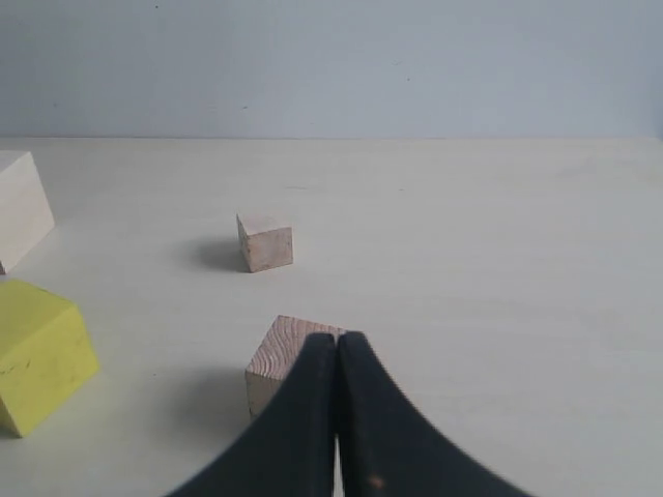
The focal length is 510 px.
**Find the distance between the point at (17,417) and the camera.**
29.6 centimetres

**Which sits further from the lens, the point at (362,371) or the point at (299,471)?**
The point at (362,371)

**Point to a small wooden cube.**
(266,243)

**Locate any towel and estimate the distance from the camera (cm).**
The camera can't see the towel from here.

**Find any medium grainy wooden cube and give the pixel.**
(277,367)

**Say how far the point at (209,326) is from the bright yellow cube at (40,355).**
11.4 centimetres

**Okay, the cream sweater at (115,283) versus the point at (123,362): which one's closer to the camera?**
I don't see the cream sweater anywhere in the frame.

